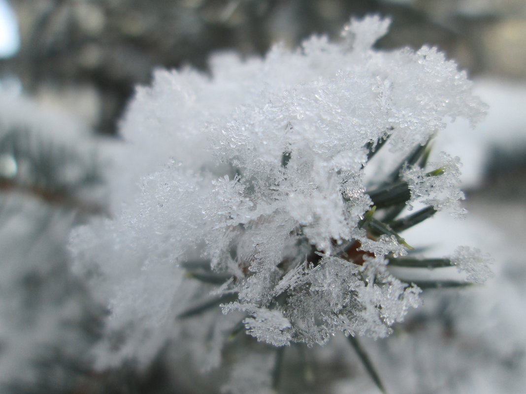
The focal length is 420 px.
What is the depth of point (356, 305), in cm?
5.7
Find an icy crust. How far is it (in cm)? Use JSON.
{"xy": [267, 190], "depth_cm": 5.8}
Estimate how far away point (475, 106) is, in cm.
6.1
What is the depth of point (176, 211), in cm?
6.1
